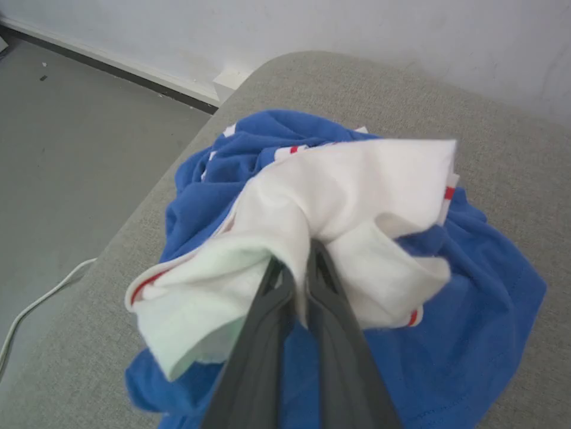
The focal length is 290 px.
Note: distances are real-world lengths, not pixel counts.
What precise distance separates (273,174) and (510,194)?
0.637 ft

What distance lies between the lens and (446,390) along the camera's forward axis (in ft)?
0.461

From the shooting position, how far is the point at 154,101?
840mm

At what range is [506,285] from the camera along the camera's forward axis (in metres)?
0.156

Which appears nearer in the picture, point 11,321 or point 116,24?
point 11,321

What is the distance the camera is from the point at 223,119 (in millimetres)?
299

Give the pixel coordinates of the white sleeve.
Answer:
[348, 190]

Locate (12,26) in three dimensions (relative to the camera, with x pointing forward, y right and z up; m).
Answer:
(1.031, -0.962, 0.660)

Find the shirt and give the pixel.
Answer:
(455, 333)

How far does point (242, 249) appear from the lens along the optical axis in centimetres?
9.3

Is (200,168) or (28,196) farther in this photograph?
(28,196)

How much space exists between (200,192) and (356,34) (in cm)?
36.9

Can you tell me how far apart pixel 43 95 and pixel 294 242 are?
3.811 feet

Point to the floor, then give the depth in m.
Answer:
[50, 149], 0.804 m

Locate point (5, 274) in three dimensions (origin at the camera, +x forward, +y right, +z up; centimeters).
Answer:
(65.6, -59.8, -12.8)

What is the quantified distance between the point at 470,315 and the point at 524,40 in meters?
0.326

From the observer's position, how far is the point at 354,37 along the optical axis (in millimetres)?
404

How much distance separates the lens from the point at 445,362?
14.4 centimetres

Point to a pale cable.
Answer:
[9,333]

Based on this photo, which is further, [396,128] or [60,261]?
[60,261]

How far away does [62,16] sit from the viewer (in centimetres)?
83.8
